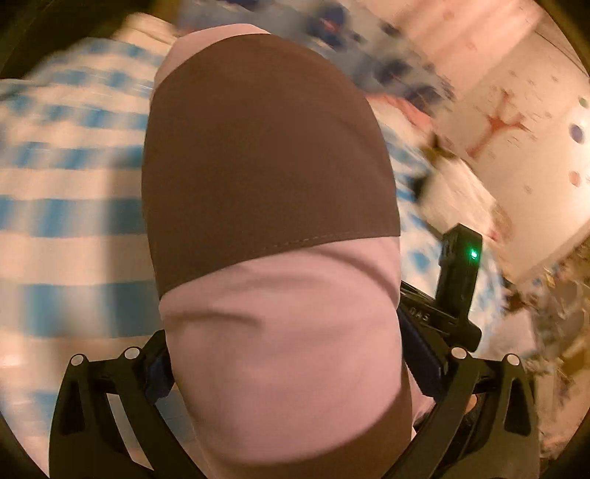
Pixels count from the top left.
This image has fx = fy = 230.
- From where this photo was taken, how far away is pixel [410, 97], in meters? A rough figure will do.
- Its depth is about 1.06 meters.
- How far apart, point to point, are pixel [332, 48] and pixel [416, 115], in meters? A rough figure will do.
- The distance is about 0.75 meters.
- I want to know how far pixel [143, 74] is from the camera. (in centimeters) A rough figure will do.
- Close to 35 centimeters.
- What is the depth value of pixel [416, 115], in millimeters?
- I'd estimate 1139 millimeters.
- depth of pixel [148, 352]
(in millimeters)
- Maybe 67 millimeters.
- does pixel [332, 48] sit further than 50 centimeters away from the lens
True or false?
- True.
